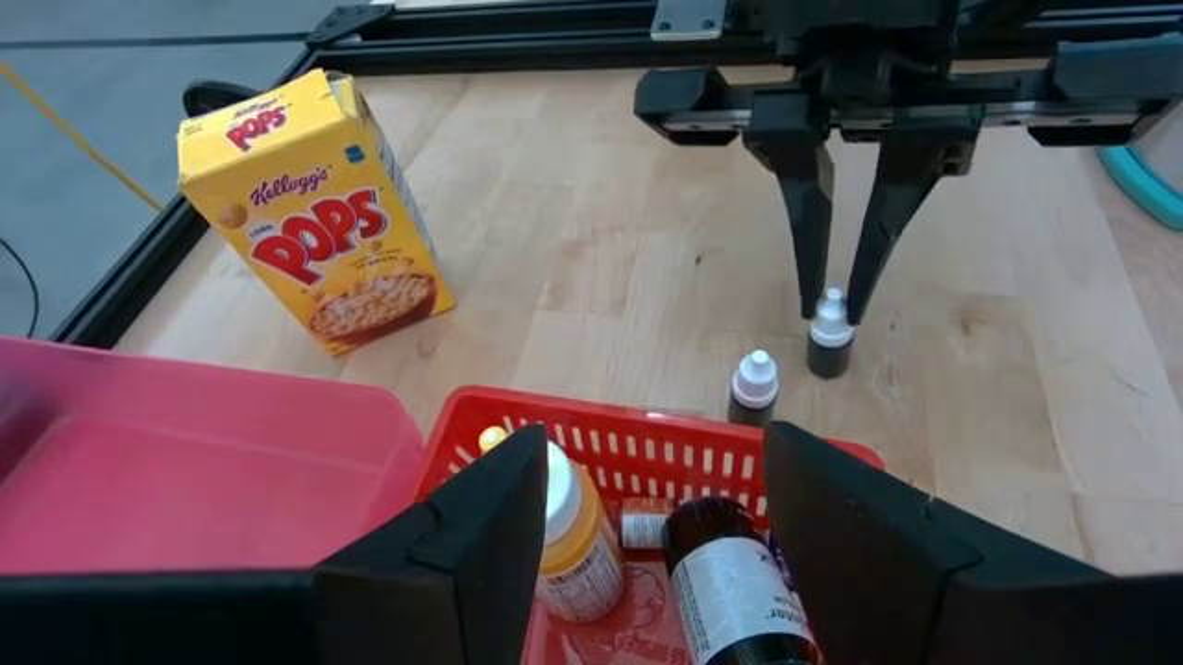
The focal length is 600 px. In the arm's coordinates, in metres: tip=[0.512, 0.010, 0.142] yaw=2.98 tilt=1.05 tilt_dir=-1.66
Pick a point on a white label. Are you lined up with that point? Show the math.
White label: pixel (736, 601)
Spot straight below the gripper: (671, 607)
Offset right in the picture ~ 0.019 m
Offset up in the picture ~ -0.004 m
Picture right, in the arm's axes = (cos(yaw), sin(yaw)) = (cos(2.98), sin(2.98)) = (-0.987, 0.161)
Picture up, in the arm's axes = (-sin(yaw), cos(yaw)) = (-0.161, -0.987)
Move = offset right * picture right + offset up * picture up = 0.019 * (-0.987, 0.161) + (-0.004) * (-0.161, -0.987) = (-0.018, 0.007) m
Goal = tip + move = (0.512, 0.010) + (-0.018, 0.007) = (0.494, 0.017) m
Length of the move = sqrt((-0.018)**2 + 0.007**2) = 0.019 m
Lined up (within 0.02 m)? 0.019 < 0.02, so yes
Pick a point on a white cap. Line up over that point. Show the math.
White cap: pixel (753, 381)
Spot straight below the gripper: (671, 607)
Offset right in the picture ~ 0.037 m
Offset up in the picture ~ 0.079 m
Picture right, in the arm's axes = (cos(yaw), sin(yaw)) = (cos(2.98), sin(2.98)) = (-0.987, 0.161)
Picture up, in the arm's axes = (-sin(yaw), cos(yaw)) = (-0.161, -0.987)
Move = offset right * picture right + offset up * picture up = 0.037 * (-0.987, 0.161) + 0.079 * (-0.161, -0.987) = (-0.049, -0.072) m
Goal = tip + move = (0.512, 0.010) + (-0.049, -0.072) = (0.463, -0.062) m
Length of the move = sqrt((-0.049)**2 + (-0.072)**2) = 0.087 m
Already lined up (within 0.02 m)? 0.087 >= 0.02, so no
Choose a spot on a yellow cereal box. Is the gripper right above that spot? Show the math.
Yellow cereal box: pixel (292, 183)
Spot straight below the gripper: (671, 607)
Offset right in the picture ~ -0.138 m
Offset up in the picture ~ 0.145 m
Picture right, in the arm's axes = (cos(yaw), sin(yaw)) = (cos(2.98), sin(2.98)) = (-0.987, 0.161)
Picture up, in the arm's axes = (-sin(yaw), cos(yaw)) = (-0.161, -0.987)
Move = offset right * picture right + offset up * picture up = -0.138 * (-0.987, 0.161) + 0.145 * (-0.161, -0.987) = (0.113, -0.165) m
Goal = tip + move = (0.512, 0.010) + (0.113, -0.165) = (0.625, -0.155) m
Length of the move = sqrt(0.113**2 + (-0.165)**2) = 0.200 m
Lined up (within 0.02 m)? 0.200 >= 0.02, so no
